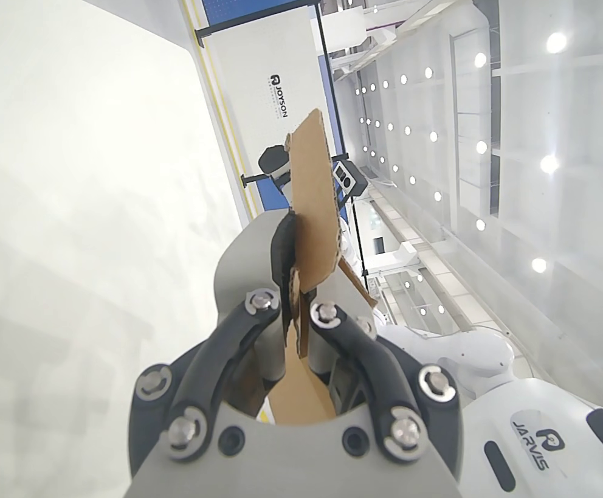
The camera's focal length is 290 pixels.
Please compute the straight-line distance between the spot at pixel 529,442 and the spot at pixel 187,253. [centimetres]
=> 56.7
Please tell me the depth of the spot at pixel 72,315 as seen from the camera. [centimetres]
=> 23.3
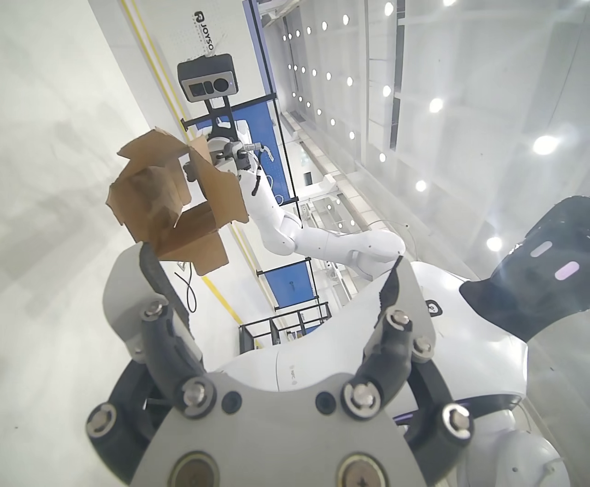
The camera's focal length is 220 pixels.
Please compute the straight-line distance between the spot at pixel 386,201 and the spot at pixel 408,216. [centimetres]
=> 70.3
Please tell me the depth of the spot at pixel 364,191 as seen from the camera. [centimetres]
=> 607.9
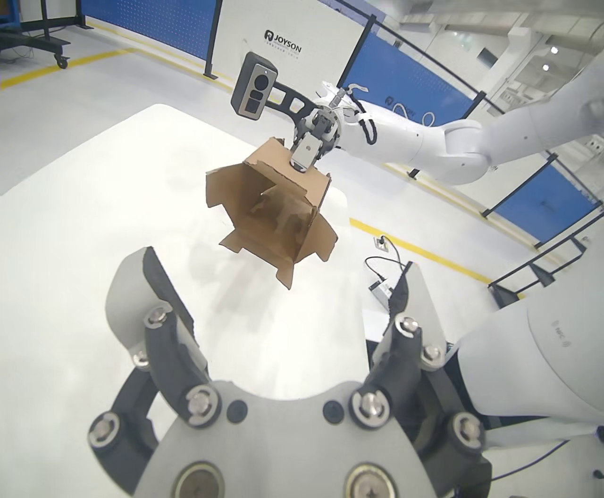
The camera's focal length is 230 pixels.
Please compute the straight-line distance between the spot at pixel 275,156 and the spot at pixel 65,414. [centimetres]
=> 32.1
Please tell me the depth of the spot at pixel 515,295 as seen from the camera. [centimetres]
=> 206.9
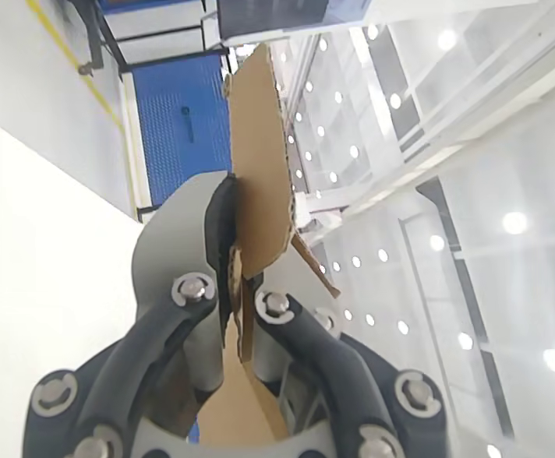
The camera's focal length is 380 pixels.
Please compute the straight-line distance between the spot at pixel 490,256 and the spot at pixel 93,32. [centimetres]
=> 481.9
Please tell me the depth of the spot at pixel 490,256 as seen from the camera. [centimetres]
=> 474.6
